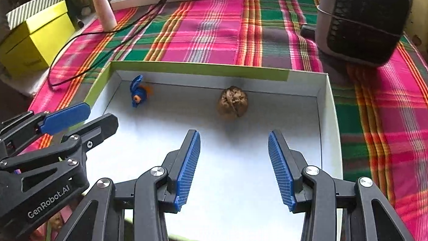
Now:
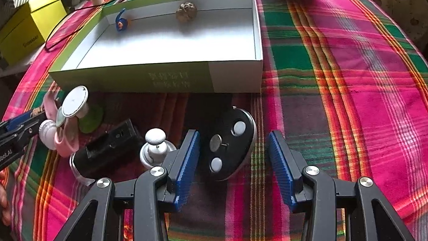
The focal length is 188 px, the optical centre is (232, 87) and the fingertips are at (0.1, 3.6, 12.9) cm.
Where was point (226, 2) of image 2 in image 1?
[287, 86]
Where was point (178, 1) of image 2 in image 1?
[220, 78]
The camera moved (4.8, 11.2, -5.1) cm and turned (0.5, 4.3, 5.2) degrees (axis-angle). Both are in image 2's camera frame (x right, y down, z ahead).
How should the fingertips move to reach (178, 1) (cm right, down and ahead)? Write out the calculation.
In image 1: (220, 78)
Lens distortion: too large to triangulate
Estimated depth ≈ 23.4 cm
Right of the camera ≈ -7.4 cm
Down from the camera ≈ -11.8 cm
From the fingertips = (right, down, depth) − fingertips = (-7.4, -11.8, 23.4) − (0.1, 3.6, 12.9) = (-7.5, -15.4, 10.5) cm
Between the fingers? no
